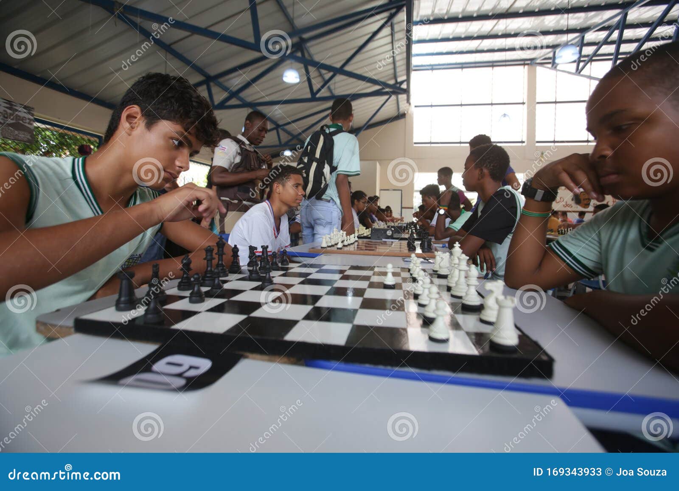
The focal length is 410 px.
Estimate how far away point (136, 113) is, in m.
0.53
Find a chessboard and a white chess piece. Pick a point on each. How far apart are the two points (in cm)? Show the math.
Chessboard: pixel (326, 324), depth ≈ 42.9 cm
White chess piece: pixel (505, 324), depth ≈ 39.3 cm
Gap in the image plane ≈ 17.4 cm
Depth gap = 42.9 − 39.3 = 3.6 cm
Straight-line distance = √(gap in the image plane² + depth gap²) = √(17.4² + 3.6²) = 17.8 cm
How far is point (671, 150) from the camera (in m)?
0.43
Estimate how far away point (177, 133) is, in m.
0.53
